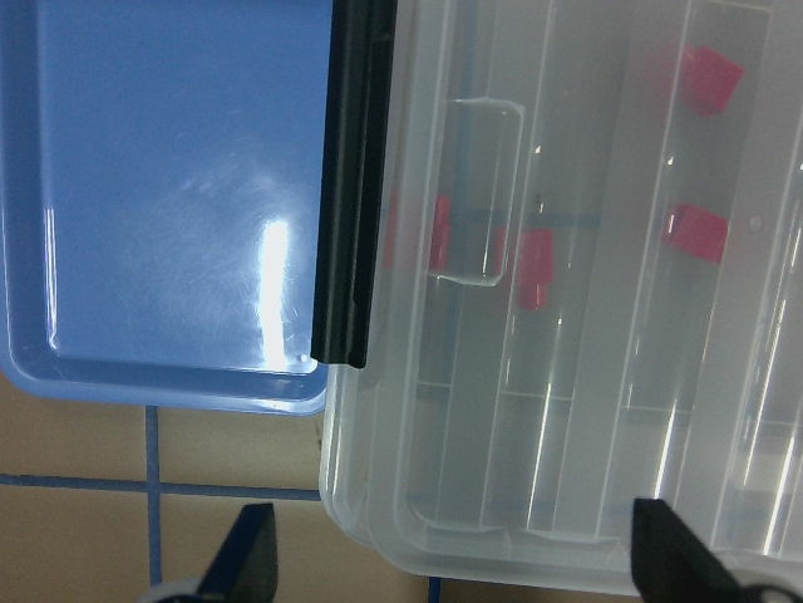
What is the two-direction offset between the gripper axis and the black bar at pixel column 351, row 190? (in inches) left by 1.4 inches / up by 3.8 inches
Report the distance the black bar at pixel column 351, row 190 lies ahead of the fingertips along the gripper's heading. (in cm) ~11.0 centimetres
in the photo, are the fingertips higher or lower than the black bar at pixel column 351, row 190 lower
